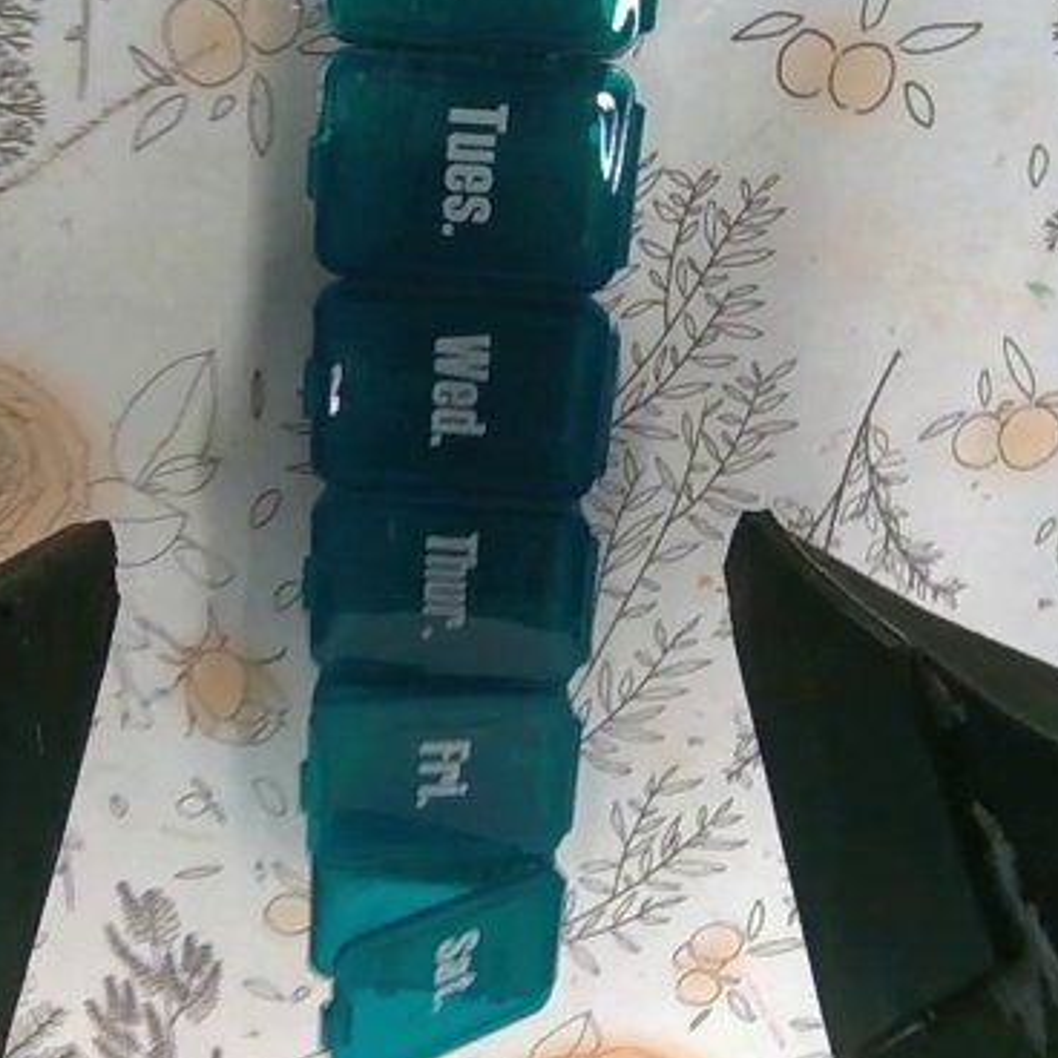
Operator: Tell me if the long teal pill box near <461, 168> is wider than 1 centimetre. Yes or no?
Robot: yes
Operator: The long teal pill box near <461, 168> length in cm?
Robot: 4.0 centimetres
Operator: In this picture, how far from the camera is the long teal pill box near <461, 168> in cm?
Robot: 13.9 centimetres
